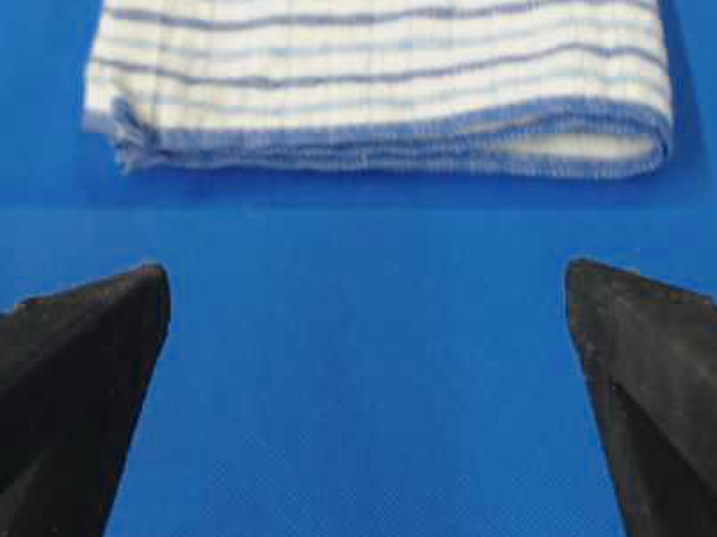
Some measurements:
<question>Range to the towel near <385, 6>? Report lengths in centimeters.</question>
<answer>Approx. 37.1 cm.</answer>
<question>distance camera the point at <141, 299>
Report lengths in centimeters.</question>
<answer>Approx. 14.3 cm.</answer>
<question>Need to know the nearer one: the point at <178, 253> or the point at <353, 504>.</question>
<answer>The point at <353, 504>.</answer>
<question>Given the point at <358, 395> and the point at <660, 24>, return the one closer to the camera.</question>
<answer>The point at <358, 395>.</answer>
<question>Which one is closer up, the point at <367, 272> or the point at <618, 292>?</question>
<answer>The point at <618, 292>.</answer>
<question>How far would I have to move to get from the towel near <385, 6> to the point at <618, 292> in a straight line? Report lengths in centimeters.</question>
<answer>Approx. 25.6 cm.</answer>
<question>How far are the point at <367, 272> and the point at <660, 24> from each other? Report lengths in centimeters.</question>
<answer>Approx. 13.6 cm.</answer>
